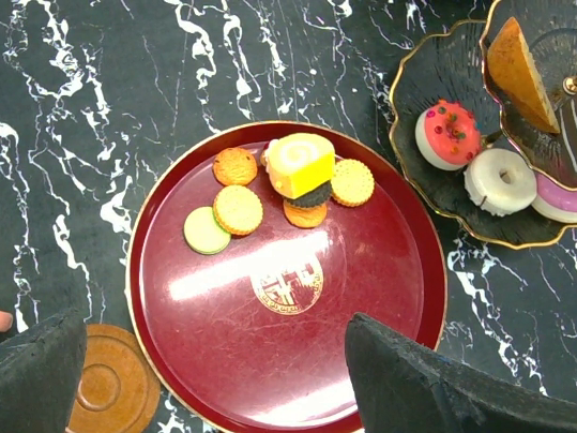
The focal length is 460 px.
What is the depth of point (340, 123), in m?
0.49
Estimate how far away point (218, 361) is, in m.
0.42
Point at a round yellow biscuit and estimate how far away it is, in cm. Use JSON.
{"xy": [237, 203], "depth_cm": 43.5}
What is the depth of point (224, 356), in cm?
42.5
